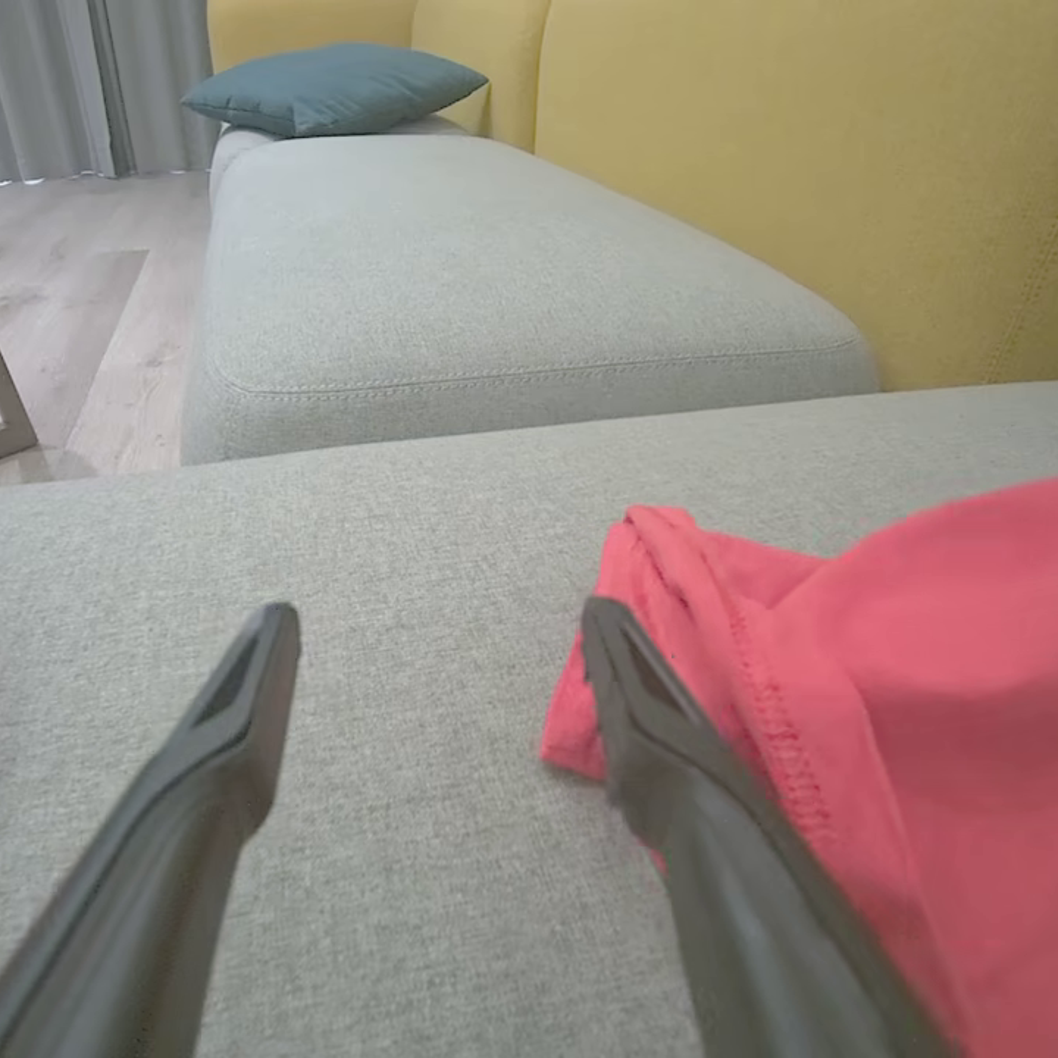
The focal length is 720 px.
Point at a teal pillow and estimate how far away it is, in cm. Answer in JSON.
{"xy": [341, 90], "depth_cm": 137.5}
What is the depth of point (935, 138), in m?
0.550
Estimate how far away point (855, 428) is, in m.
0.346
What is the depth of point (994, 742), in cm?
13.8
